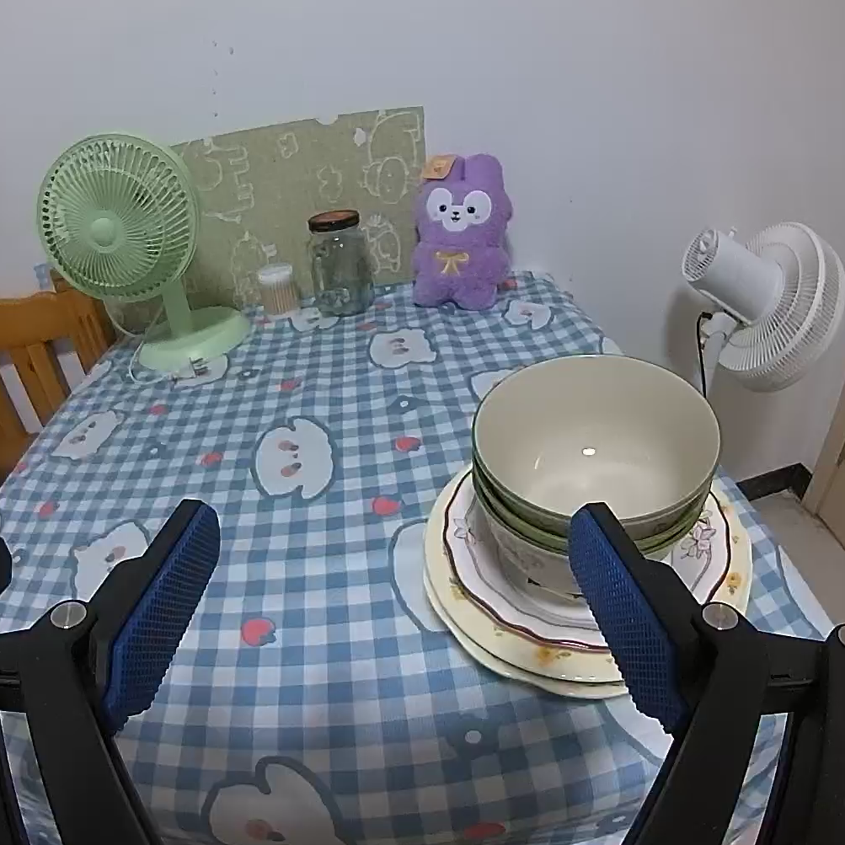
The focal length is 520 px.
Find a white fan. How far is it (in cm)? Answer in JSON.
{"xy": [778, 291], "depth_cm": 63.6}
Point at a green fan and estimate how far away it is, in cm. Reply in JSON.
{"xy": [118, 207], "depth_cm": 50.7}
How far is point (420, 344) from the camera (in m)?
0.633
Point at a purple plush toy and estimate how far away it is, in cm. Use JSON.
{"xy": [464, 211], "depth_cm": 68.2}
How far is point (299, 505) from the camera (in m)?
0.408
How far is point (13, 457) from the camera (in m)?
0.894
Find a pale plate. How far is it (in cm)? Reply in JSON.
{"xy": [478, 652], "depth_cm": 24.0}
